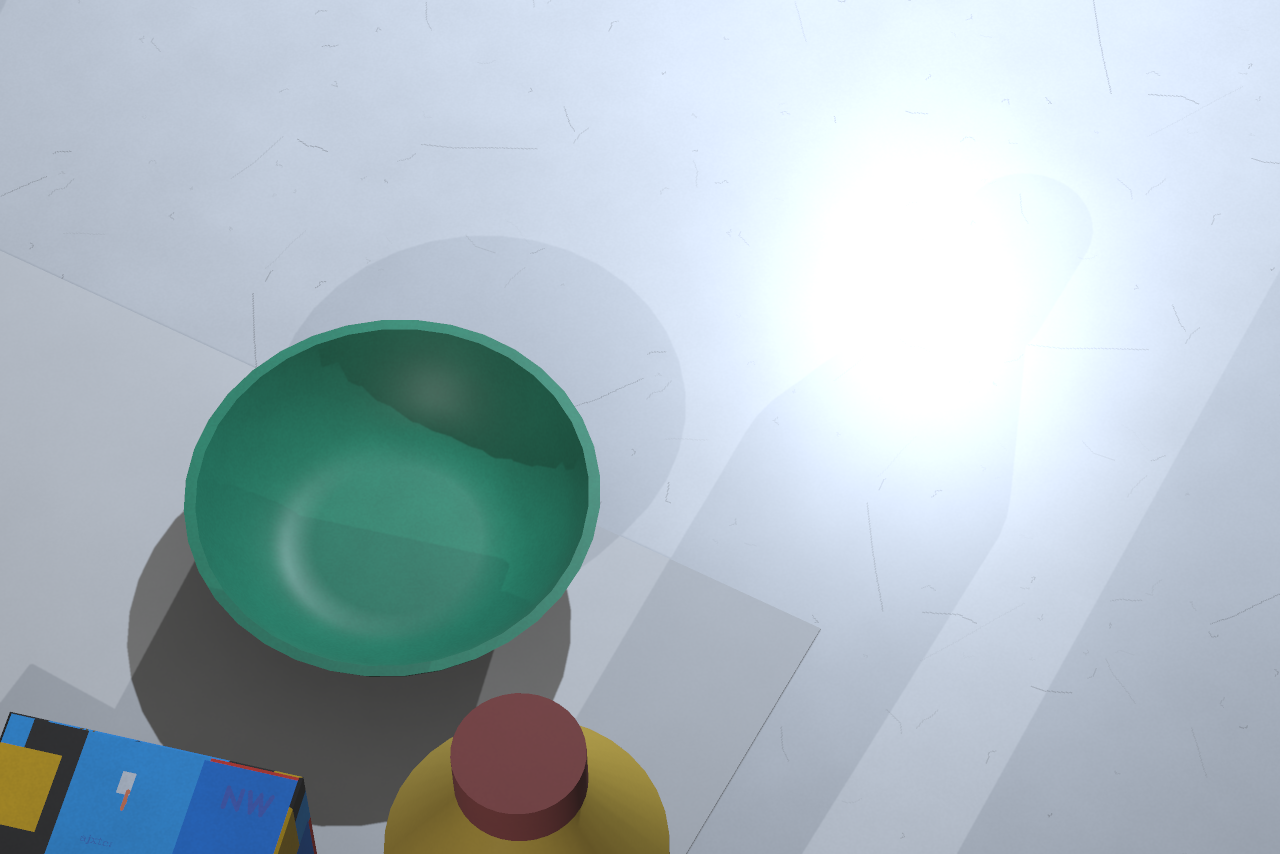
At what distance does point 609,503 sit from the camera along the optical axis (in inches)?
46.24

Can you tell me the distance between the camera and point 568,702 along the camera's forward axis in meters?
1.143

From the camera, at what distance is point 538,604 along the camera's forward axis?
1.127 m

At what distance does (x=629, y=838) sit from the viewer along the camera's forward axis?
0.997m

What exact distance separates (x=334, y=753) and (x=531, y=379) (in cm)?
11.2

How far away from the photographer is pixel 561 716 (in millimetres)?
978

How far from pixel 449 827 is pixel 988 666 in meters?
0.208

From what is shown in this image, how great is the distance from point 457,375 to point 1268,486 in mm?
216

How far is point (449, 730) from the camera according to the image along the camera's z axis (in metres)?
1.139

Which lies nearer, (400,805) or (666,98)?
(400,805)

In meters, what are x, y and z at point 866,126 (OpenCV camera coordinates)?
(0.063, -0.084, 1.238)

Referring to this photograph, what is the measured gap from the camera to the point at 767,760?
3.717ft

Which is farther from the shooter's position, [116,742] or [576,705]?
[576,705]

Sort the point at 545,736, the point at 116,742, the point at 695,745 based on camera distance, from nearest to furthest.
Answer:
the point at 545,736, the point at 116,742, the point at 695,745

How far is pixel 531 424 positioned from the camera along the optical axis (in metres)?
1.167

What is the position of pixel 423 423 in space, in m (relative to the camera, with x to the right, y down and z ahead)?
(-0.058, -0.001, 1.180)

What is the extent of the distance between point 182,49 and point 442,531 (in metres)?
0.180
